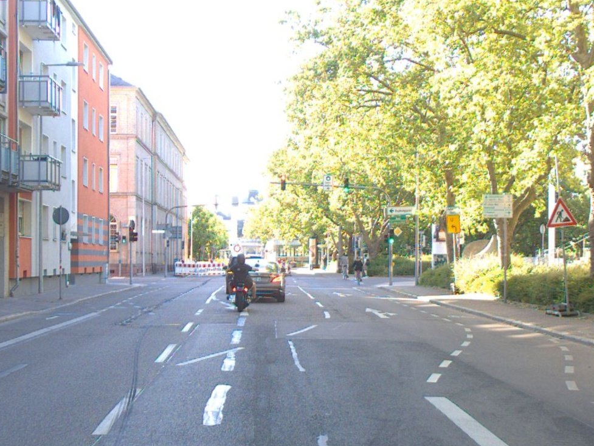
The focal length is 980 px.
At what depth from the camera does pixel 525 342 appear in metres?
18.8

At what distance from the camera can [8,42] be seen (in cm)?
3481

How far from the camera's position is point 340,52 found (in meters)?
40.9

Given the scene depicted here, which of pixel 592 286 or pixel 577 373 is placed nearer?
pixel 577 373

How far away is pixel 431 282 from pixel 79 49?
20.4m

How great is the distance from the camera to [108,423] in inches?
357

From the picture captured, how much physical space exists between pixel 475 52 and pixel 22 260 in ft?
60.5

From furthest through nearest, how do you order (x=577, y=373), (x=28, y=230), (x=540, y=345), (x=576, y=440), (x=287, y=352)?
(x=28, y=230) → (x=540, y=345) → (x=287, y=352) → (x=577, y=373) → (x=576, y=440)

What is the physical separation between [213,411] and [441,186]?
1433 inches

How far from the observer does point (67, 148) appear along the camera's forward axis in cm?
4465

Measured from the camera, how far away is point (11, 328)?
2230 centimetres

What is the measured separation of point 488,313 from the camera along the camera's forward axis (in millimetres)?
28248

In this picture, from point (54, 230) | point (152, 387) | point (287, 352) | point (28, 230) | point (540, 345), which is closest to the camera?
point (152, 387)

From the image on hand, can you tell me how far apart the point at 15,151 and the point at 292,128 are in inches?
641

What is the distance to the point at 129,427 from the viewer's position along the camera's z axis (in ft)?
28.8

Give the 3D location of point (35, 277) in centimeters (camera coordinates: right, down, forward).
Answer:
(-1037, 207, 3863)

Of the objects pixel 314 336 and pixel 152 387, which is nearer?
pixel 152 387

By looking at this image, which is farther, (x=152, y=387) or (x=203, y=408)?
(x=152, y=387)

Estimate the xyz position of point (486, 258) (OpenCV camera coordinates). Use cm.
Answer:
(780, 141, 4048)

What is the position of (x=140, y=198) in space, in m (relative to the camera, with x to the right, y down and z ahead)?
(-12.31, -1.82, 77.08)

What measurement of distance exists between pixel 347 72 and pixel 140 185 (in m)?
38.7

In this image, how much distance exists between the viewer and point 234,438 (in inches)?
333

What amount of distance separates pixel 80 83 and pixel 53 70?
6.31 meters
